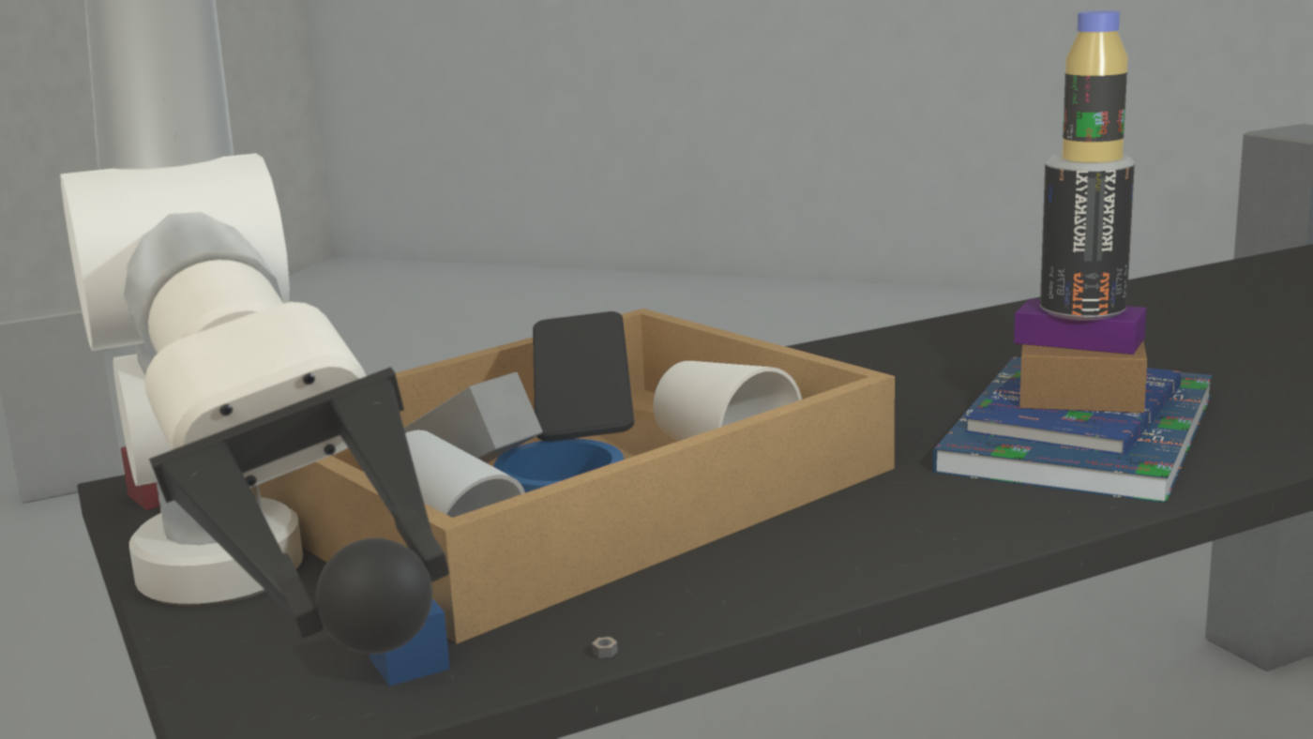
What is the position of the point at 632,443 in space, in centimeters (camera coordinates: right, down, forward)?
(-2.0, 6.1, 120.3)

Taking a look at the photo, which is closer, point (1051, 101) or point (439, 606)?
point (439, 606)

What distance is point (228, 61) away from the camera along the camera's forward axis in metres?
4.617

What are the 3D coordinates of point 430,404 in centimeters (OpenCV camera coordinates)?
(-18.4, 2.9, 118.6)

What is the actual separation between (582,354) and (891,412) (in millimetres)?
243

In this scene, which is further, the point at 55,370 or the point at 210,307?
the point at 55,370

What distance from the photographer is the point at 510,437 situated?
3.364 feet

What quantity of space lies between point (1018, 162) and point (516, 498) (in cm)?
361.6

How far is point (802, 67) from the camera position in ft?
14.508

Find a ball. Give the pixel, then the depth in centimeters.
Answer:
[374, 595], 48.8 centimeters

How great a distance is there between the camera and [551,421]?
1.081 metres

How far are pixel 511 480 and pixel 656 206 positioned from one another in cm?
381.6

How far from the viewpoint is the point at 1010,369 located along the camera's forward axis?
1.288 meters

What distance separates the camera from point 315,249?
16.827 ft

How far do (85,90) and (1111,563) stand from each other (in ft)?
12.151

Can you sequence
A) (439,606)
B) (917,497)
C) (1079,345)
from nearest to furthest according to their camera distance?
(439,606) < (917,497) < (1079,345)

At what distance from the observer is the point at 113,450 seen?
10.313ft

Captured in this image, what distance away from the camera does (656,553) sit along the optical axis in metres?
0.984
